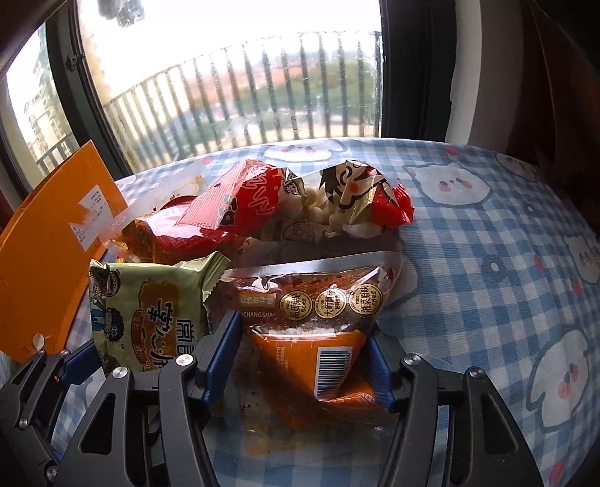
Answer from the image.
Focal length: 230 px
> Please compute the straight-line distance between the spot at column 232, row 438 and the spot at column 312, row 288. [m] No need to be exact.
I get 0.09 meters.
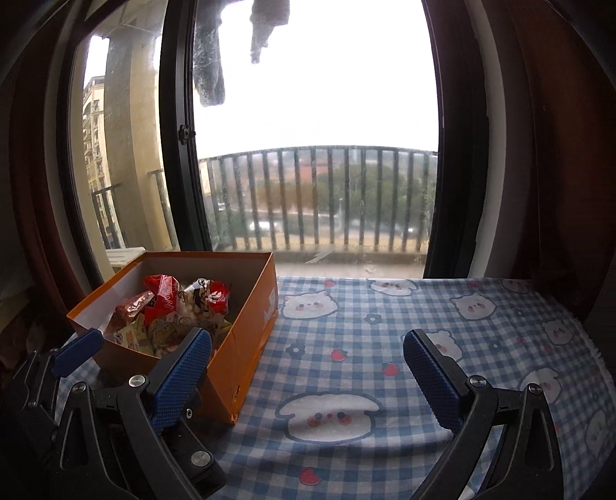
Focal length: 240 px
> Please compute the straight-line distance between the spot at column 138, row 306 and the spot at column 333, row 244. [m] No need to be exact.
I get 0.55 meters.
